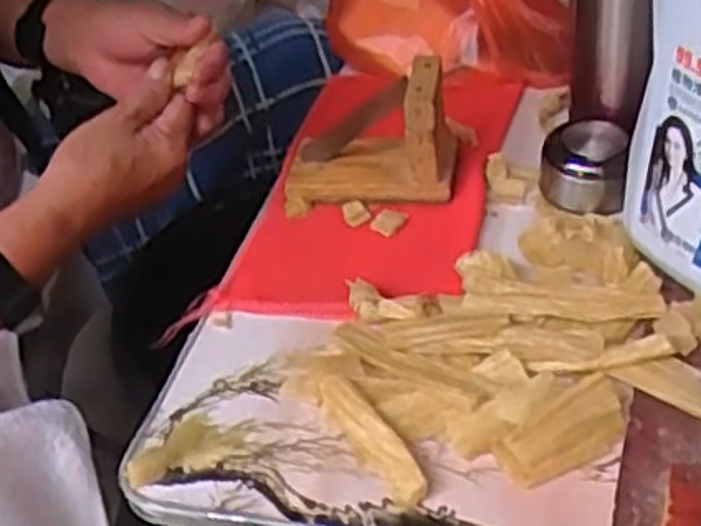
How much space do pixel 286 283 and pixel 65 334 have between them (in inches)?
14.88

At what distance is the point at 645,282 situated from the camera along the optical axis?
0.526m

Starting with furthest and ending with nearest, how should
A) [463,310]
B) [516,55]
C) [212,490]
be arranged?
1. [516,55]
2. [463,310]
3. [212,490]

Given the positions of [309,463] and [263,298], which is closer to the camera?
[309,463]

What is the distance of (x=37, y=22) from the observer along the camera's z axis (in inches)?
29.04

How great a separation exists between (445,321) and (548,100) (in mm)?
254

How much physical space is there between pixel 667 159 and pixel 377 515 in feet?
0.756

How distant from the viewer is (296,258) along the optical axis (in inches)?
23.96

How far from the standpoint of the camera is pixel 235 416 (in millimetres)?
524

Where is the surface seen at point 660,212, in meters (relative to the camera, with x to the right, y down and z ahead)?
(0.165, -0.027, 0.513)

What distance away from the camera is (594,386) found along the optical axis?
1.608 feet

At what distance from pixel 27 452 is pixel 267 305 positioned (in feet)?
0.519

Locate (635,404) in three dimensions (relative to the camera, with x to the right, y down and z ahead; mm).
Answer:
(139, 69, 471)

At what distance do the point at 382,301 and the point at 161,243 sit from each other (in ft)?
1.315

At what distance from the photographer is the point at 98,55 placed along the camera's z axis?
2.280ft

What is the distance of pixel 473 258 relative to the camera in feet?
1.886

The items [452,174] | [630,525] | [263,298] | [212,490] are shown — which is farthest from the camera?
[452,174]

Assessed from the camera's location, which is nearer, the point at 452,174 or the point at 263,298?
the point at 263,298

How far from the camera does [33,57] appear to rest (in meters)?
0.758

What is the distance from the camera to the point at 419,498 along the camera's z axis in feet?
1.499

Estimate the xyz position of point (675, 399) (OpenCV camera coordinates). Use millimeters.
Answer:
(157, 66, 466)

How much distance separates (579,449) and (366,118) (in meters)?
0.278
